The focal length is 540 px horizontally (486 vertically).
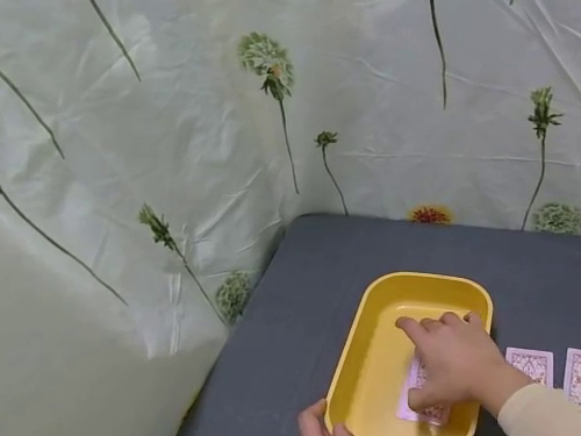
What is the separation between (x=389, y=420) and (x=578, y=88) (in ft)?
1.567

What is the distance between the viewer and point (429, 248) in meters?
0.813

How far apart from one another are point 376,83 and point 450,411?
447 millimetres

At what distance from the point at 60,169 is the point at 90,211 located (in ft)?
0.179

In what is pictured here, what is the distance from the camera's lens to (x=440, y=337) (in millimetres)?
546

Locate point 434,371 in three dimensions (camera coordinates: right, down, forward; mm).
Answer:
(141, 168, 528)

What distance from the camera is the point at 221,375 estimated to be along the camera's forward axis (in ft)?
2.457

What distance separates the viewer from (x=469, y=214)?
0.797 m

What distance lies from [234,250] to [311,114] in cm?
24.5

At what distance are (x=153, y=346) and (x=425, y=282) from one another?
314 mm

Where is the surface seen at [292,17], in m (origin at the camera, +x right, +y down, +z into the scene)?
(0.002, -0.258, 0.631)

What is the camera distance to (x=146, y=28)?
0.619m

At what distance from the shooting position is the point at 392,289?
2.249 feet

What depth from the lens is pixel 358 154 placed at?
788 mm

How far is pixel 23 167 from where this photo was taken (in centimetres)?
50.7

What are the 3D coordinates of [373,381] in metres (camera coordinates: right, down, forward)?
(0.101, 0.220, 0.665)

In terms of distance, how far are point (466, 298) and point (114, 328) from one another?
0.381 metres

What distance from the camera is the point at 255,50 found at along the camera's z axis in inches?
27.62
